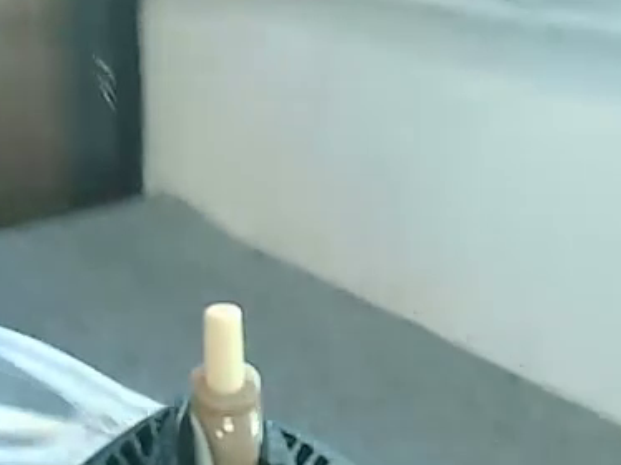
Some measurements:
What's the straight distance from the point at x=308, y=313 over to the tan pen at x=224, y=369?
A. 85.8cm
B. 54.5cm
B

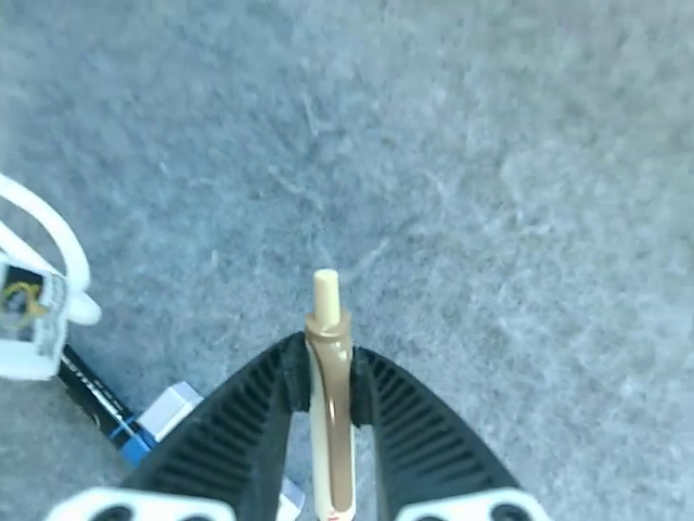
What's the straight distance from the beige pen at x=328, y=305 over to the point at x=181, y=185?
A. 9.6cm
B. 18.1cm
A

